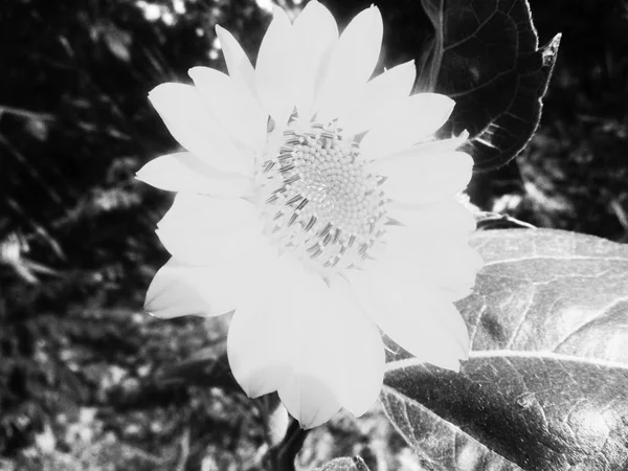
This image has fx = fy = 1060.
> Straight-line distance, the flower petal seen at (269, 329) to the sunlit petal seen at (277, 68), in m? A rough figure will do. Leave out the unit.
0.08
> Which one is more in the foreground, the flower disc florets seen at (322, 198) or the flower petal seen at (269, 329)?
flower petal
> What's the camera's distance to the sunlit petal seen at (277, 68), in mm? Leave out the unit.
315
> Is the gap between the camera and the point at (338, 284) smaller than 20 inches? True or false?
True.
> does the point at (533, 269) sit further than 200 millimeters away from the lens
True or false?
True.
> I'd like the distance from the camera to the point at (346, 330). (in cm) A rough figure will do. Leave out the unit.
32
